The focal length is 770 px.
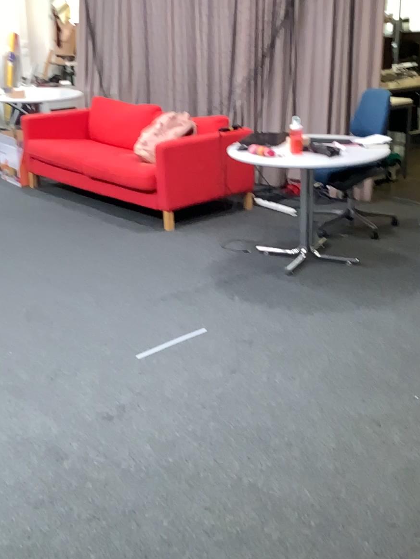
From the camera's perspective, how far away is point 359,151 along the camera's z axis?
4.60m

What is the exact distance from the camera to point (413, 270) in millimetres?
4702

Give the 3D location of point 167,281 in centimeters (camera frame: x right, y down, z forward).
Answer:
(-25, 1, 459)

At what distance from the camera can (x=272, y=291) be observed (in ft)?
14.4

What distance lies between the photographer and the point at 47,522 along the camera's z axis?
99.2 inches

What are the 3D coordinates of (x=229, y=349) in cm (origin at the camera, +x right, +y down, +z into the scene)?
(9, 33, 369)

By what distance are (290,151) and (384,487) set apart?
2.43 meters

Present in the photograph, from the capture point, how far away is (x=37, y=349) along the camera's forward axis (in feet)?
12.3

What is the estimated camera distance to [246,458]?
9.27 feet

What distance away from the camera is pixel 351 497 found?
2.58 m

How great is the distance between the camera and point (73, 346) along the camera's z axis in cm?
379

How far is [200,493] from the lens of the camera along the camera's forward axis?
8.64 feet

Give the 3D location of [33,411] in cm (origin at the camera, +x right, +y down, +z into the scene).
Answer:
(-71, 53, 320)

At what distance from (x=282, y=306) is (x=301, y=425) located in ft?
4.06
